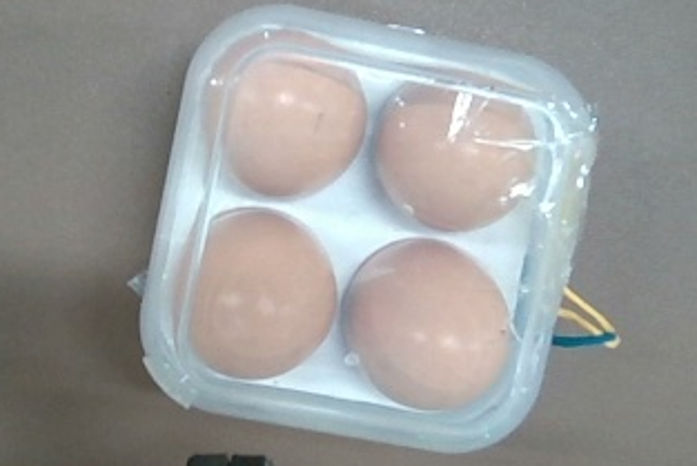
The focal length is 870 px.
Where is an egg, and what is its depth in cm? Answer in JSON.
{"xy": [297, 125], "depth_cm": 20.5}
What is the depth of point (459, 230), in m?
0.221
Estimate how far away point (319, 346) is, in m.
0.217
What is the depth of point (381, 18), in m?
0.261
